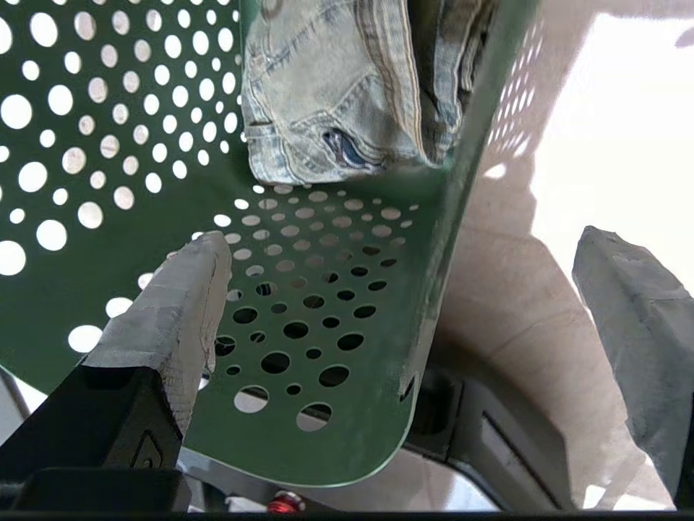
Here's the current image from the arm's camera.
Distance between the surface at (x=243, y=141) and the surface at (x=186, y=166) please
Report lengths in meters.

0.063 meters.

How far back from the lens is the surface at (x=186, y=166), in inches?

14.9 inches.

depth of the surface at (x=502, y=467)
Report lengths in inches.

11.7 inches.

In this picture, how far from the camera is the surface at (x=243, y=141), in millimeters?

420 millimeters.

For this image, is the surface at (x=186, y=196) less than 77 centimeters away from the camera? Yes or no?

Yes.

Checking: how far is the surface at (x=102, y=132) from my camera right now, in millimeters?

309 millimeters.

